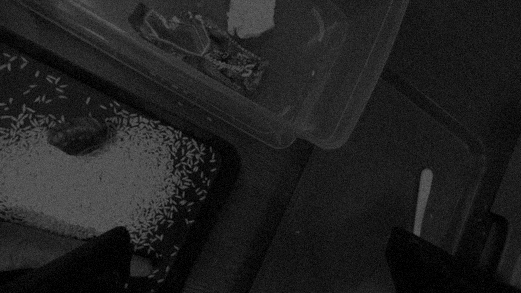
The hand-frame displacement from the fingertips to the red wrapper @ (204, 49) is 57 millimeters left, 43 millimeters up and 209 millimeters forward.
